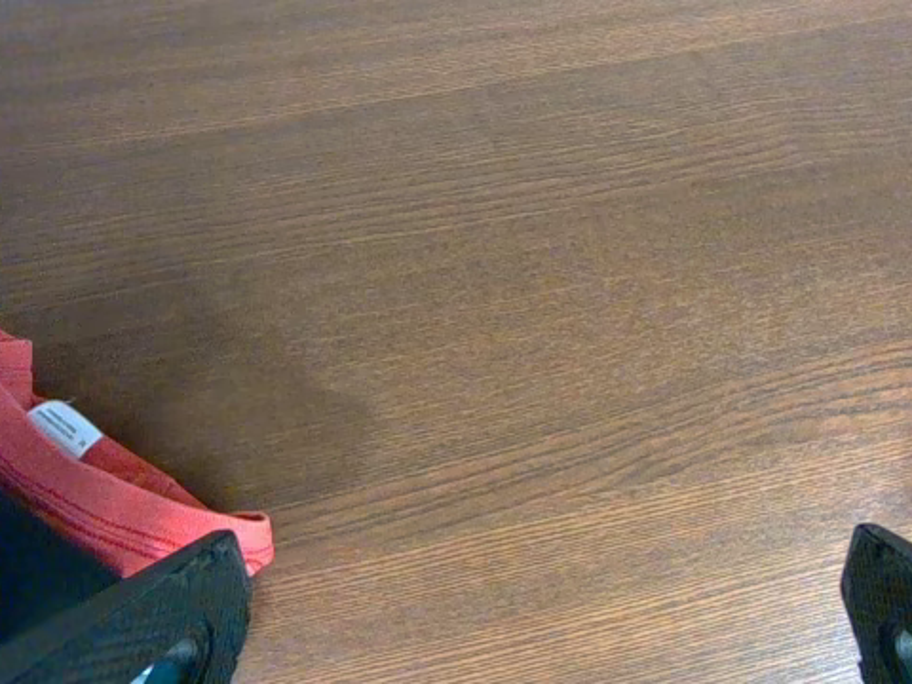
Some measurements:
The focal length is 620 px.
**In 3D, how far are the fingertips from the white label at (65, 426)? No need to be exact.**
I'd put it at 26 cm.

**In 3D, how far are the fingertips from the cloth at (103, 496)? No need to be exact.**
I'd put it at 23 cm.

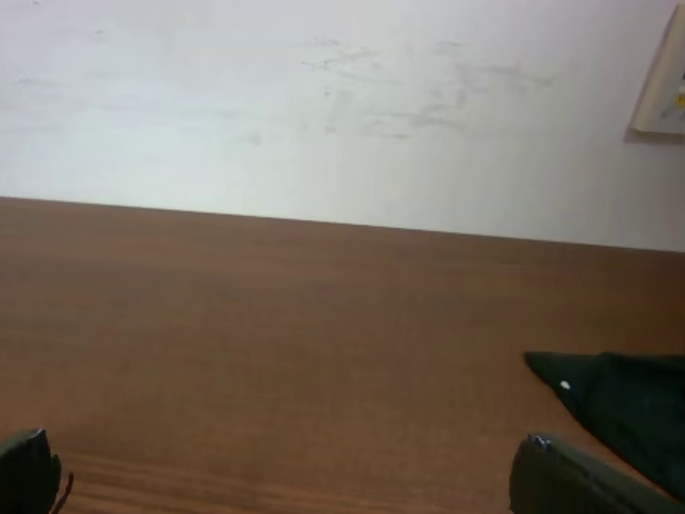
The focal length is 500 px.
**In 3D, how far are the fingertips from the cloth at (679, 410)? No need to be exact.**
I'd put it at 38 cm.

